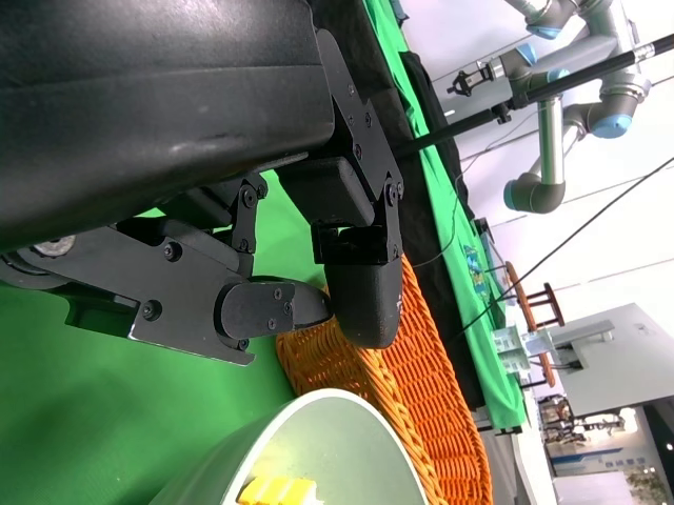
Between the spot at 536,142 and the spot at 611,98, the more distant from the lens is the spot at 536,142.
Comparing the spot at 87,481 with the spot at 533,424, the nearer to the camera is the spot at 87,481.
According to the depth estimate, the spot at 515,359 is 93.2 cm from the camera.
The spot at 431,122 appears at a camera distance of 113.8 cm.
